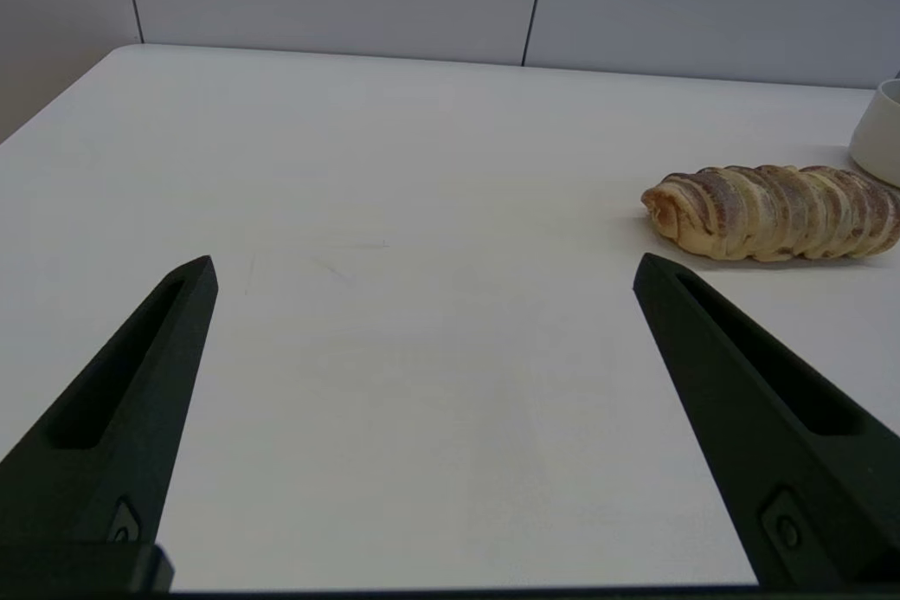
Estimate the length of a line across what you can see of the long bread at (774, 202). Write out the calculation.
Physical size ≈ 5.9 cm
Edges: (774, 165), (774, 261)
Size in pixels = 261 - 165 = 96 px
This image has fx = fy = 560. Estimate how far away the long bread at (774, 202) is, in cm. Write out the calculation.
Distance from the camera = focal length × physical size / size in pixels = 560 × 5.9 / 96 = 34.4 cm
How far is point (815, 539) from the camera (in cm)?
7.2
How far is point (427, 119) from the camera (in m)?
0.48
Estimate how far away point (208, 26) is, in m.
0.58
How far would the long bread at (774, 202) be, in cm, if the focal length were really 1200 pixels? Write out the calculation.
Distance from the camera = focal length × physical size / size in pixels = 1200 × 5.9 / 96 = 73.8 cm
